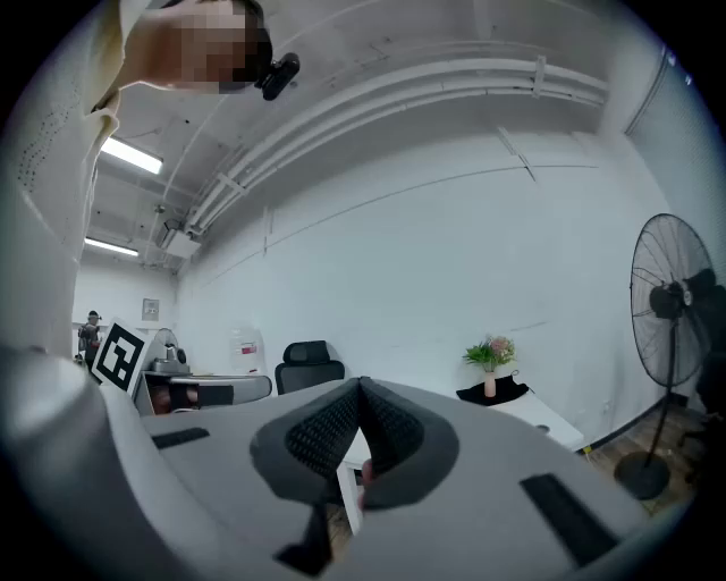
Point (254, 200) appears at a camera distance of 195.7 centimeters.
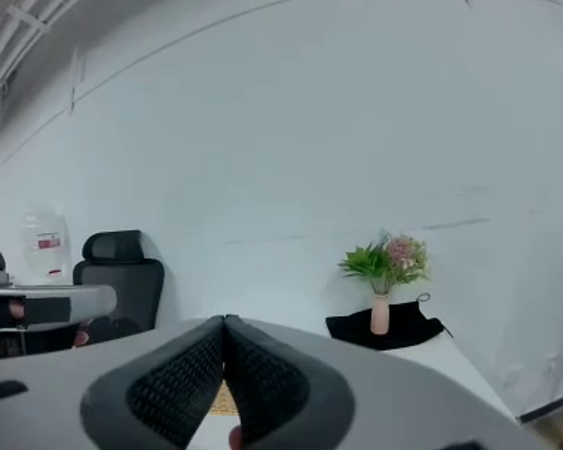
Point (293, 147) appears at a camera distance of 81.5 centimeters.
